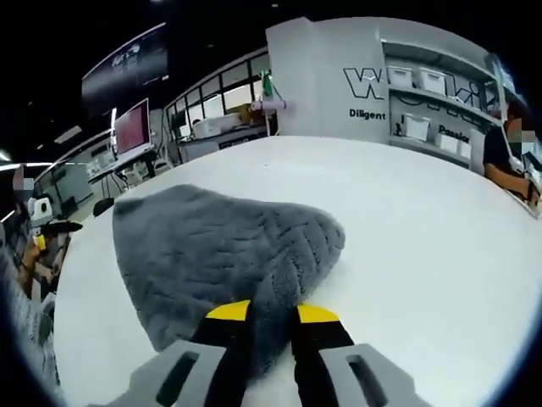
From this vantage point, how far off is pixel (253,127)? 2.36 meters
What is the depth value of pixel (261,278)? 0.12 meters
Which of the two, pixel (133,315) or pixel (312,85), is further from the camera? Pixel (312,85)
distance camera pixel (231,90) 3.38 meters
Given 0.9 meters, is pixel (329,80) nearer the camera than that? No
Tell me the distance between the camera and pixel (323,336). 0.07 meters
